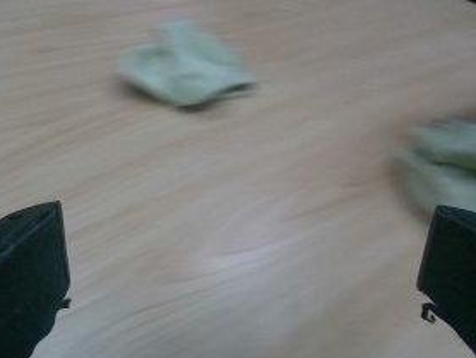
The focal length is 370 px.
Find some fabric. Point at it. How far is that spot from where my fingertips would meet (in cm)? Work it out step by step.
Where the fingertips would meet: at (240, 230), depth ~ 11.4 cm
Fabric: at (187, 69), depth ~ 25.4 cm
Forward = object depth - fingertip depth = 25.4 - 11.4 = 14.0 cm
Right of the fingertips ~ -2.4 cm
Down from the fingertips ~ -10.1 cm
Distance = sqrt(forward**2 + right**2 + down**2) = sqrt(14.0**2 + (-2.4)**2 + (-10.1)**2) = 17.4 cm
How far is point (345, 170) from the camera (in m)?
0.220
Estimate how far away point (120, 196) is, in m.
0.190
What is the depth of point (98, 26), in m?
0.326
